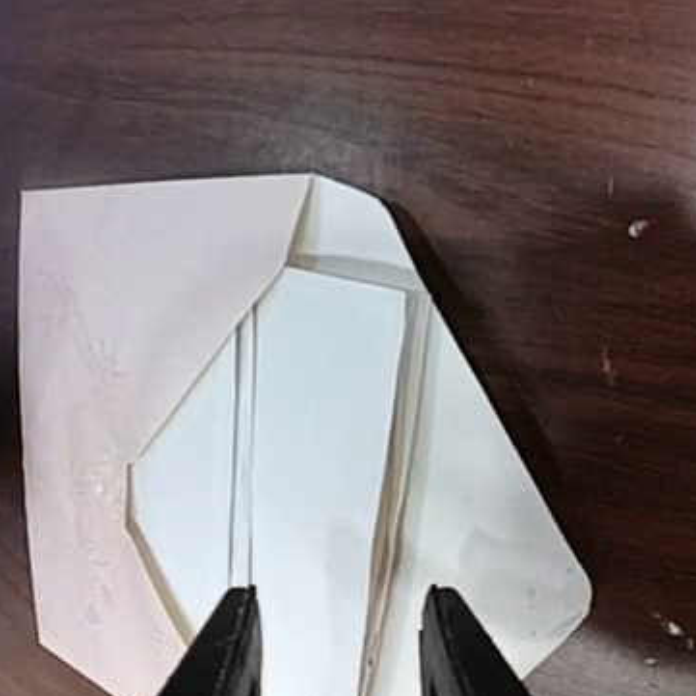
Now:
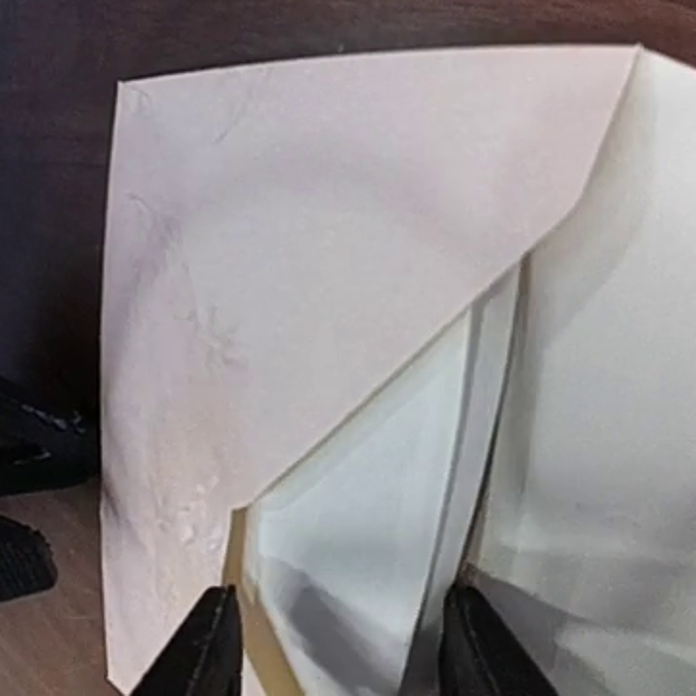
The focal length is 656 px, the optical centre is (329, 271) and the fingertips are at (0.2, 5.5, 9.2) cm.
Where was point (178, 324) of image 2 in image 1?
[80, 354]
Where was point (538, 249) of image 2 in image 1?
[265, 294]
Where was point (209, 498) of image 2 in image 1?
[111, 461]
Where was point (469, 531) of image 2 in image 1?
[248, 455]
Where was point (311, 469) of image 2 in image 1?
[166, 431]
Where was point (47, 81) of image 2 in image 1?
out of view
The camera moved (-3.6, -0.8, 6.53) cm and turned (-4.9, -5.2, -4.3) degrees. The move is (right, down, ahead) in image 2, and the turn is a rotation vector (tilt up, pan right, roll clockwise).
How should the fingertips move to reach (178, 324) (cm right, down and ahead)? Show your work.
Same point in image 1: (80, 354)
Lens distortion: too large to triangulate
Depth by eye ≈ 13.0 cm
Right of the camera = (x - centre x) * depth / focal length = (178 - 329) * 13.0 / 656 = -3.0 cm
Down from the camera = (y - centre y) * depth / focal length = (324 - 271) * 13.0 / 656 = 1.1 cm
From the fingertips = (right, down, depth) - fingertips = (-3.0, 1.1, 13.0) - (0.2, 5.5, 9.2) = (-3.2, -4.4, 3.8) cm
Between the fingers? no
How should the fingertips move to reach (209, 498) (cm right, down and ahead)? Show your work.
Same point in image 1: (111, 461)
Lens distortion: too large to triangulate
Depth by eye ≈ 12.5 cm
Right of the camera ≈ -2.4 cm
Down from the camera ≈ 4.6 cm
From the fingertips = (right, down, depth) - fingertips = (-2.4, 4.6, 12.5) - (0.2, 5.5, 9.2) = (-2.6, -0.9, 3.3) cm
Between the fingers? no
